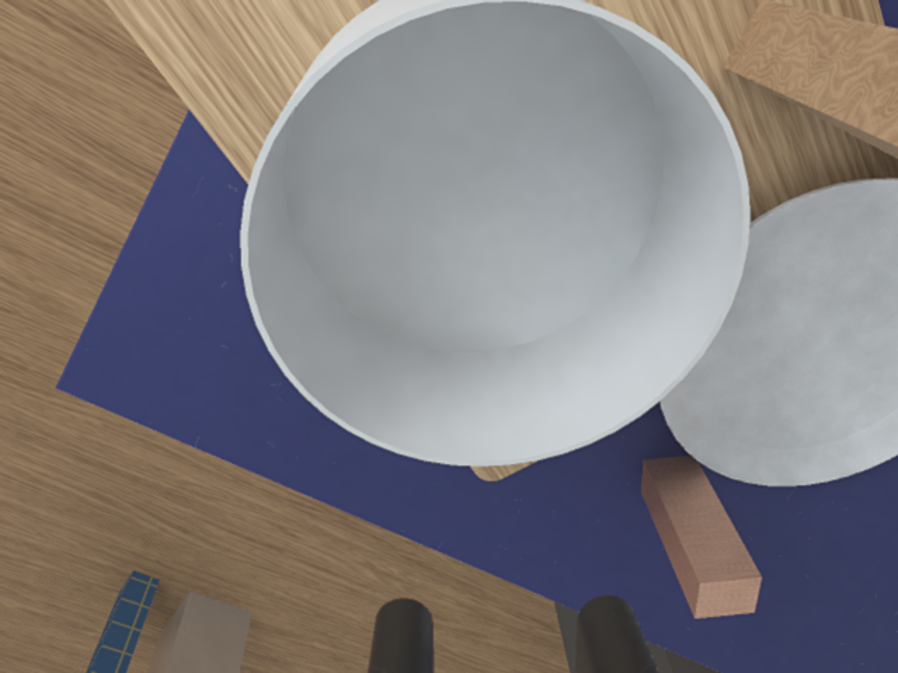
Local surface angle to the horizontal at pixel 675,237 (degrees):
90
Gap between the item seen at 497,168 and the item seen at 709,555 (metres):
0.144
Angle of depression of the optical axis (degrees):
60
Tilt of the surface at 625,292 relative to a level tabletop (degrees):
89
